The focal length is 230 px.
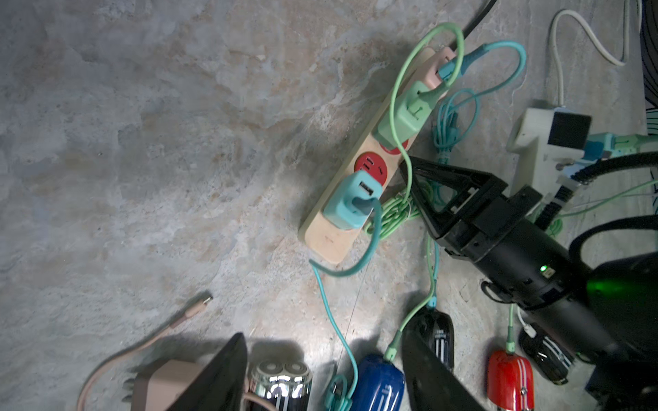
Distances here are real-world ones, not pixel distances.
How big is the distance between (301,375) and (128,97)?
278 millimetres

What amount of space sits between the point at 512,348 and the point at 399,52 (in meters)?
0.376

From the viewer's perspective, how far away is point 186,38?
21.2 centimetres

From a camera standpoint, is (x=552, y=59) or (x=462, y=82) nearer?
(x=462, y=82)

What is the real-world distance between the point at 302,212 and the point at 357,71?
16.3cm

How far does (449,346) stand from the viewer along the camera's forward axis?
25.1 centimetres

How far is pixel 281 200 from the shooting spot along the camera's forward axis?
0.232 meters

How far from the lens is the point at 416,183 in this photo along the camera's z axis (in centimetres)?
23.4

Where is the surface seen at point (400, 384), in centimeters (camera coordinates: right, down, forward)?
(7.7, 16.6, 23.3)

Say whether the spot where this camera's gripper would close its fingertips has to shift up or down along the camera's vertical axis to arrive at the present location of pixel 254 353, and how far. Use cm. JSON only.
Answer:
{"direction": "down", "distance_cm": 8.2}

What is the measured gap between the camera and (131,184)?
20.0cm

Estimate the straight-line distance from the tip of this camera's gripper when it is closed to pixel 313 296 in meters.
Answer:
0.150

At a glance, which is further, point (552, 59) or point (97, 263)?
point (552, 59)

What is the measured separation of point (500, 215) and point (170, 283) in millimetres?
280

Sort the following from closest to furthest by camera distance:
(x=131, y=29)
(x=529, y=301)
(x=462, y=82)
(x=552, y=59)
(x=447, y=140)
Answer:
(x=529, y=301), (x=131, y=29), (x=447, y=140), (x=462, y=82), (x=552, y=59)

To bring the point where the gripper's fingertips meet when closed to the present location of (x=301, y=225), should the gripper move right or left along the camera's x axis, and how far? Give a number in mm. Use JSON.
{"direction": "left", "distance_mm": 24}

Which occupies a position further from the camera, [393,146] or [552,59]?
[552,59]

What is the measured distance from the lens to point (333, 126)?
0.250 metres

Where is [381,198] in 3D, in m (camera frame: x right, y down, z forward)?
(0.066, -0.012, 0.265)

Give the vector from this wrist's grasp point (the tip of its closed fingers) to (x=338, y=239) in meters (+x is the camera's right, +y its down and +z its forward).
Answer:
(0.013, -0.023, 0.127)

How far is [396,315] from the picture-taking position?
26.9 centimetres

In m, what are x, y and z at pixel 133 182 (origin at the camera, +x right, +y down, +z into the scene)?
(-0.167, -0.022, 0.201)

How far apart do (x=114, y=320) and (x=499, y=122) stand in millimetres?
486

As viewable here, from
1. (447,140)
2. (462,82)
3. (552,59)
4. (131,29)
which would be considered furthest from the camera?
(552,59)

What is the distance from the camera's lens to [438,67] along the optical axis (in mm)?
203

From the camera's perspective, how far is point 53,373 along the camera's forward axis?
0.184 m

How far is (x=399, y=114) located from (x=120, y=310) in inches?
11.12
